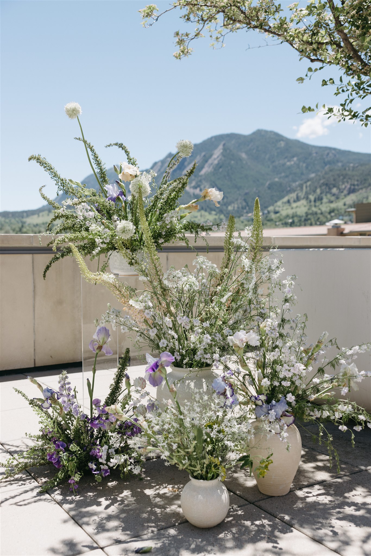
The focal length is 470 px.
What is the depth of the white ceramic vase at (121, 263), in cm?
299.6
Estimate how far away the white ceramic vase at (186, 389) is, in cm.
249.0
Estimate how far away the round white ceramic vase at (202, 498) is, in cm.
194.8
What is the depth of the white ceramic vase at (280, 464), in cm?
220.9
